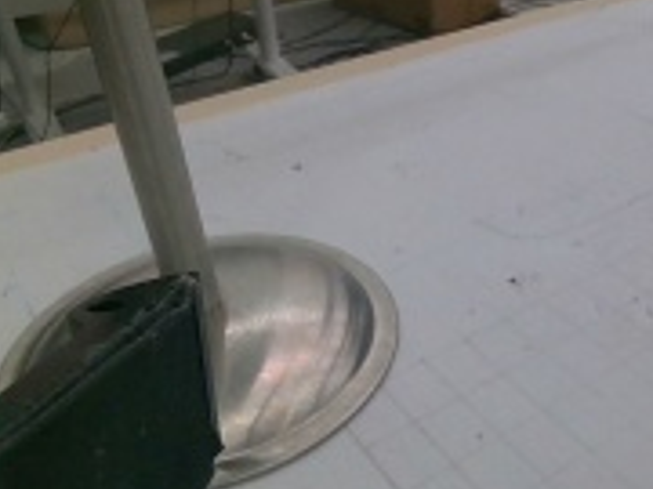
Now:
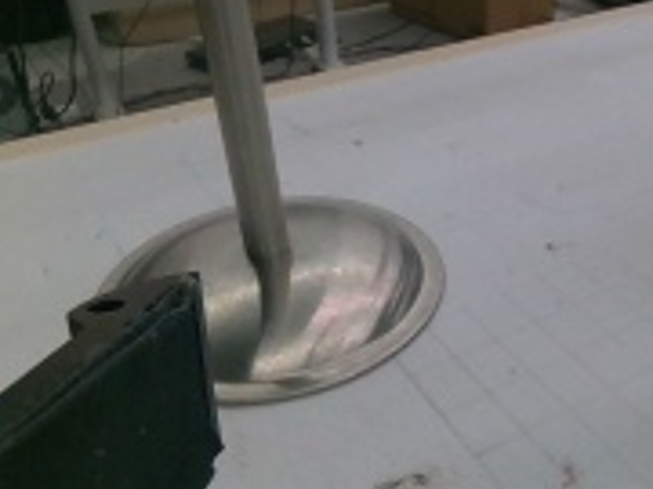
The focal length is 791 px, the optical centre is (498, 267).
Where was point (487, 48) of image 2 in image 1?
[432, 52]
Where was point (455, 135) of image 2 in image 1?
[403, 154]
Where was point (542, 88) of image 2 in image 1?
[494, 96]
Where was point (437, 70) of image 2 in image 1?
[380, 80]
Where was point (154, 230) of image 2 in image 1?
[69, 282]
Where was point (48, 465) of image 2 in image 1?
on the gripper
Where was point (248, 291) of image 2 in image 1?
hidden
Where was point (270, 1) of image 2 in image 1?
out of view
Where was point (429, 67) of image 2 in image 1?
[372, 76]
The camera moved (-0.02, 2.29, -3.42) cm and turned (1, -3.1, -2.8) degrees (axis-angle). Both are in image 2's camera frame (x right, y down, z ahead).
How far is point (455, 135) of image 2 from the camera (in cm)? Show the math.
In image 1: (403, 154)
Lens distortion: small
Without the rotation = (403, 154) rotated by (-1, 3.1, 2.8) degrees = (452, 165)
Parallax in y = 165 - 135 = 30 px
Pixels from centre = 165 - 267 = -102 px
Depth = (focal length * move down - pixels from centre * move ahead) / parallax = (791 * 2.29 - (-102) * (-3.42)) / 30 = (1811.39 - 348.84) / 30 = 1462.55 / 30 = 48.8 cm
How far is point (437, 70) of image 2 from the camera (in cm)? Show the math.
In image 1: (380, 80)
Lens distortion: small
Without the rotation = (380, 80) rotated by (-1, 3.1, 2.8) degrees = (433, 91)
Parallax in y = 91 - 70 = 21 px
Pixels from centre = 91 - 267 = -176 px
Depth = (focal length * move down - pixels from centre * move ahead) / parallax = (791 * 2.29 - (-176) * (-3.42)) / 21 = (1811.39 - 601.92) / 21 = 1209.47 / 21 = 57.6 cm
